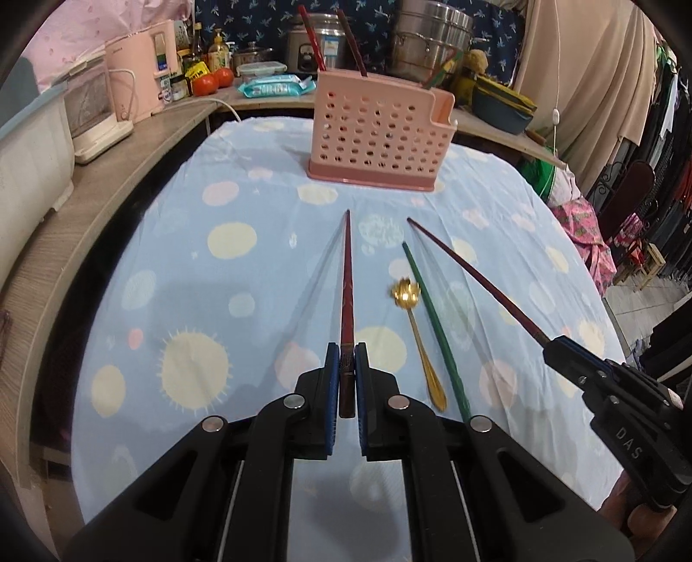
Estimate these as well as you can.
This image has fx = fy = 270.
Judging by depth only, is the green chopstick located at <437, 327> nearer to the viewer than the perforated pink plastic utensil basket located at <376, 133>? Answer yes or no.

Yes.

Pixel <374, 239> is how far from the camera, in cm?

27.7 centimetres.

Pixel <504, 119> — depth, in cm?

62.1 centimetres.

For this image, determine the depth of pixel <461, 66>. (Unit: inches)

24.2 inches.

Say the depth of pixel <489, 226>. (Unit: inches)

12.9 inches.

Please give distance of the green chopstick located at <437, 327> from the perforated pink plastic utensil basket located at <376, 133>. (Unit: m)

0.236 metres.

